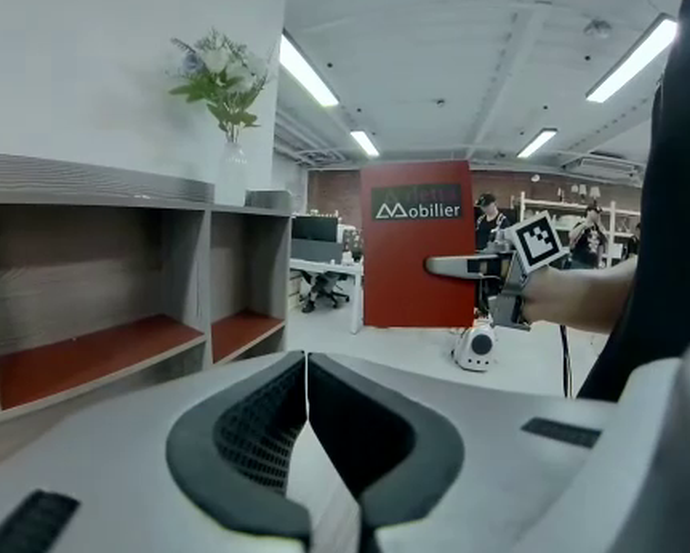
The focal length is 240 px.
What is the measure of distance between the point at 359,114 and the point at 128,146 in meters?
3.651

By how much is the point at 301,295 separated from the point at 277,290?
3.132 metres

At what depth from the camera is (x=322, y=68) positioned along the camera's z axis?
6.558ft

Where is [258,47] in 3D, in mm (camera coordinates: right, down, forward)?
(-227, -647, 471)

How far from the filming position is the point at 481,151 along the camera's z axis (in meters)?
4.069

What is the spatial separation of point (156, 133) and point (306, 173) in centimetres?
485.2

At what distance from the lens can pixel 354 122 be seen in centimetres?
339.6

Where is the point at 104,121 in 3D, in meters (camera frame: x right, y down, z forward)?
(-0.365, -0.228, 0.212)

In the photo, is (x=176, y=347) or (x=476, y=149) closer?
(x=176, y=347)

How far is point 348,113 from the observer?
3090mm

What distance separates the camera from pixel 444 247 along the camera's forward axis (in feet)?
1.145

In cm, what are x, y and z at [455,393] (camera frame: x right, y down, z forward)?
(3.9, 4.1, 8.0)

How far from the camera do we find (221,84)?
26.8cm

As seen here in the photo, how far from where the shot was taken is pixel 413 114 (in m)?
3.036

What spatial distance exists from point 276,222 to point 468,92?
3.196 meters

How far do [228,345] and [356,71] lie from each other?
9.457 feet

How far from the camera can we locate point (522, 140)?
11.262 ft

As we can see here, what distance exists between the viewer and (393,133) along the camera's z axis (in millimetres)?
3780

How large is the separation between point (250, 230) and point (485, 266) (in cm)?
53.7

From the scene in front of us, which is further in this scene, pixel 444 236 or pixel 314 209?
pixel 314 209

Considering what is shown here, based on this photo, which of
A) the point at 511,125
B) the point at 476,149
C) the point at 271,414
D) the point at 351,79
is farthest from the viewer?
the point at 476,149

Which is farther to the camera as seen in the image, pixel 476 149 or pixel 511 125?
pixel 476 149

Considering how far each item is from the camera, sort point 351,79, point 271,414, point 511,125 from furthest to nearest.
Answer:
point 511,125
point 351,79
point 271,414
